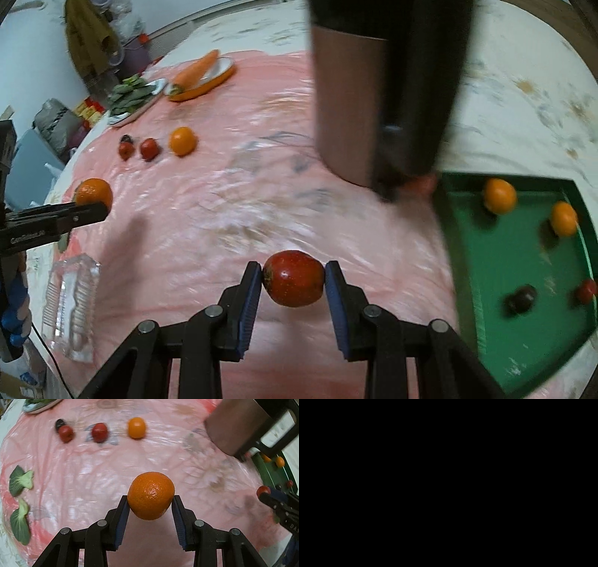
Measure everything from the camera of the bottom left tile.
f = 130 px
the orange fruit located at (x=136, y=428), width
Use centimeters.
To grasp the orange fruit located at (x=136, y=428), the gripper must open about 3.6 centimeters.
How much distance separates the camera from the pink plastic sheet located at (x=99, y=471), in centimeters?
The camera sees the pink plastic sheet located at (x=99, y=471) at a depth of 19.3 centimeters.
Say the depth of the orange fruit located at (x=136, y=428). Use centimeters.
Measured from the camera, the orange fruit located at (x=136, y=428) is 22.2 centimeters away.
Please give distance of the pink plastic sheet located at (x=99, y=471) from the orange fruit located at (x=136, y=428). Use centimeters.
The estimated distance from the orange fruit located at (x=136, y=428) to the pink plastic sheet located at (x=99, y=471) is 10.0 centimeters.
